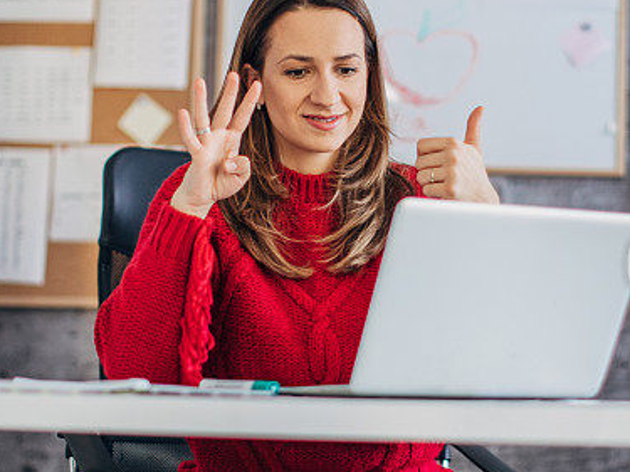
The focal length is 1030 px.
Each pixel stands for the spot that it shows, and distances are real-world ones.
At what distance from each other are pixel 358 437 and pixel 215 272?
2.00ft

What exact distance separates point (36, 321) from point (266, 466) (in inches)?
47.4

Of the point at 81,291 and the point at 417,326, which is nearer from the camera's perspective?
the point at 417,326

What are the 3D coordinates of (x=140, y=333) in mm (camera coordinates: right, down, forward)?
(-212, 119, 1258)

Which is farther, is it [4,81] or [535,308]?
[4,81]

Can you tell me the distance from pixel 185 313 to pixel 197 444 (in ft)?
0.58

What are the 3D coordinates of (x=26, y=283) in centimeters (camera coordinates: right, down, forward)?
(-64, 11, 231)

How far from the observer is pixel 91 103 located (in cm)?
233

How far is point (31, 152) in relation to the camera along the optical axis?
2334 mm

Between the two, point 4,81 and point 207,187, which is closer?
point 207,187

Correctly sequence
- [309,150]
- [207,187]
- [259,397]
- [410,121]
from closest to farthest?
1. [259,397]
2. [207,187]
3. [309,150]
4. [410,121]

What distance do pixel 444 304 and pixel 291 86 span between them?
662 millimetres

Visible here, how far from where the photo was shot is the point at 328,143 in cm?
146

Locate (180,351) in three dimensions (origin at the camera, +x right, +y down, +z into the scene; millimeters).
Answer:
(-163, 141, 1251)

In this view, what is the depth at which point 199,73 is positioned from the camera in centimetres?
232

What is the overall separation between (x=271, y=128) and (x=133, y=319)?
42 centimetres

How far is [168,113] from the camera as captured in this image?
231cm

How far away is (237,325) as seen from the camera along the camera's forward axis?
1.33 meters

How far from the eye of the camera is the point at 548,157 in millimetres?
2238

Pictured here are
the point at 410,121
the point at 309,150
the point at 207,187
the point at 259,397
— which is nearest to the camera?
the point at 259,397

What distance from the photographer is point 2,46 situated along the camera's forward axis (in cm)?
237

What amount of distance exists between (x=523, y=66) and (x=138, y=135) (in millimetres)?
858

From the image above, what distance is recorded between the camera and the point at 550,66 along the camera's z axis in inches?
88.6
